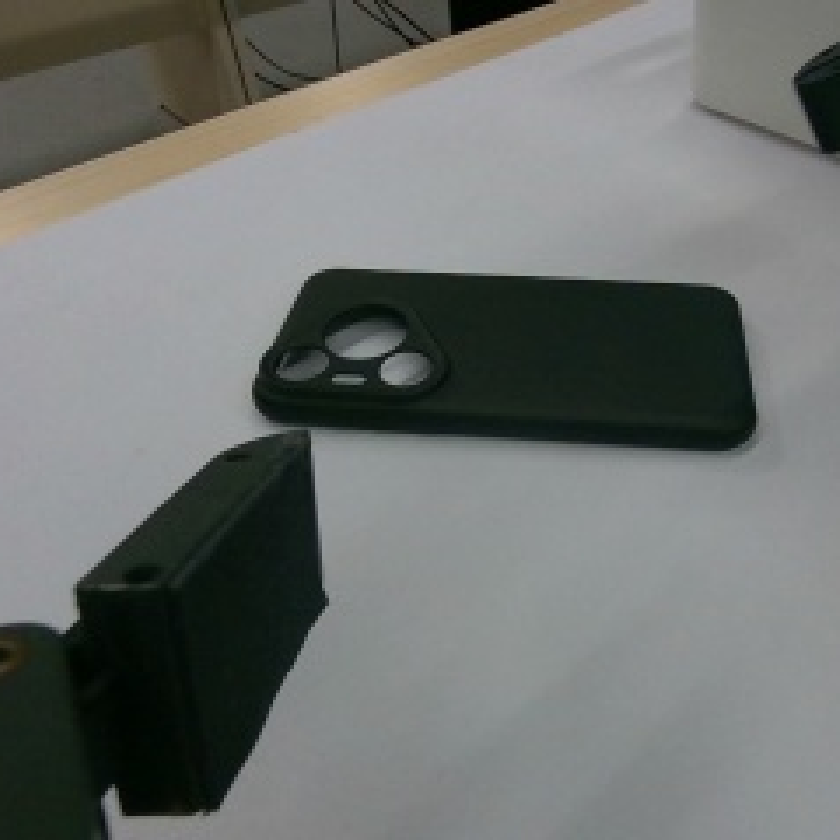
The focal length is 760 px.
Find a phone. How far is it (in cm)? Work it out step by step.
Location: (512, 355)
Edge pixels: (273, 344), (748, 370)
Size in pixels = √((748 - 273)² + (370 - 344)²) = 476 px
Real size ≈ 16.4 cm
Distance from the camera = focal length × real size / size in pixels = 760 × 16.4 / 476 = 26.2 cm
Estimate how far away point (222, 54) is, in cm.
153.5
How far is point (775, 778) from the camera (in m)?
0.172
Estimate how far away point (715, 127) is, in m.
0.409
